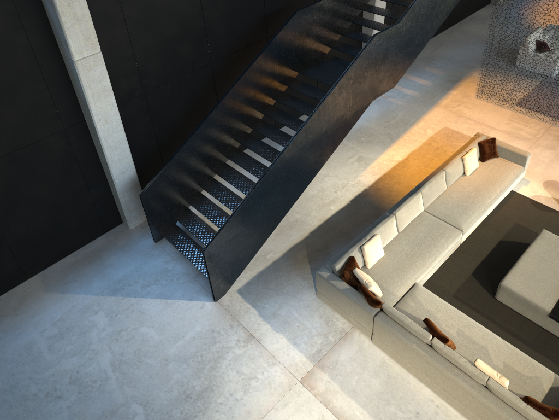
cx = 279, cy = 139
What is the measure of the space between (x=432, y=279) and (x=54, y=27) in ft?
21.5

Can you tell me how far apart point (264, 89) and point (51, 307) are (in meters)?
4.97

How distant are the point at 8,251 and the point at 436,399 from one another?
6.52 metres

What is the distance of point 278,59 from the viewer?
872 centimetres

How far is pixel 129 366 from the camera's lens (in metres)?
6.55

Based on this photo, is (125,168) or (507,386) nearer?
(507,386)

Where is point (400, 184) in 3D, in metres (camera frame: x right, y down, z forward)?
(2.31, 0.84, 9.15)

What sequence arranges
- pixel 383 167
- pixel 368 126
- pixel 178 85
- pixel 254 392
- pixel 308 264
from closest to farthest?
pixel 254 392 < pixel 308 264 < pixel 178 85 < pixel 383 167 < pixel 368 126

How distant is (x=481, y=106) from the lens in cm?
1112

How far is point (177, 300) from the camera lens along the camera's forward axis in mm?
7363

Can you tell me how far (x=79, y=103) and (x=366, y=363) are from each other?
556 centimetres

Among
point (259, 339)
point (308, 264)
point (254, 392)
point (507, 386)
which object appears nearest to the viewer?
point (507, 386)

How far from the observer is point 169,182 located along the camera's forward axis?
803 cm

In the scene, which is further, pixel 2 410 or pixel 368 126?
pixel 368 126

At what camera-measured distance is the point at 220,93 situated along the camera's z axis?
363 inches

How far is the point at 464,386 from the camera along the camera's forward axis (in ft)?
17.9

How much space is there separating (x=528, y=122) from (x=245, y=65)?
629 centimetres

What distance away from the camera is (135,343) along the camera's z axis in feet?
22.4

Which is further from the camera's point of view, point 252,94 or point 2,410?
point 252,94

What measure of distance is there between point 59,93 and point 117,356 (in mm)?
3839

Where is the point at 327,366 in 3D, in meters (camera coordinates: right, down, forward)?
(0.63, 3.00, 6.35)

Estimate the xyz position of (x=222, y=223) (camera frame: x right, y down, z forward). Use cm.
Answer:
(-95, 138, 796)

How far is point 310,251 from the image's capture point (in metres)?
7.96
